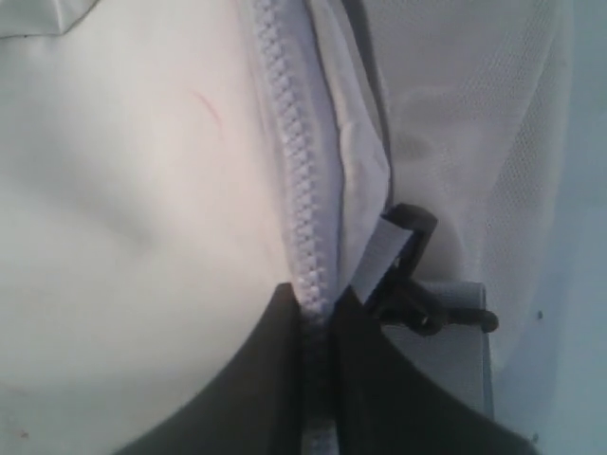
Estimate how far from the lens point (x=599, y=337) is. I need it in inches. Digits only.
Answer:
8.4
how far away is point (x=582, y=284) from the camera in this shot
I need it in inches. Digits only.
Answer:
8.6
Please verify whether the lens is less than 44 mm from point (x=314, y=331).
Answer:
No.
